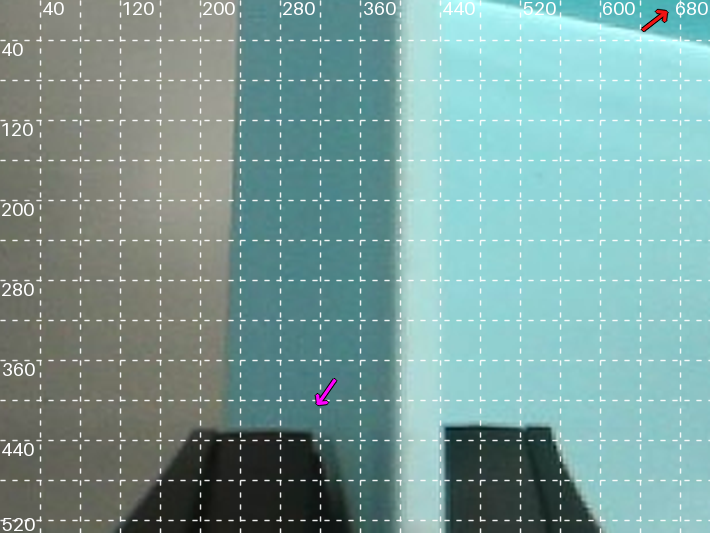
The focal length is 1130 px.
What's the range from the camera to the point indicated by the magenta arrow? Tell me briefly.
Roughly 11.6cm from the viewpoint.
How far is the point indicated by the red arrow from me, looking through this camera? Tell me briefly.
22.6cm or so.
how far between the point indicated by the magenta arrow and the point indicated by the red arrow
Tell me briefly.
Straight line: 14.4cm.
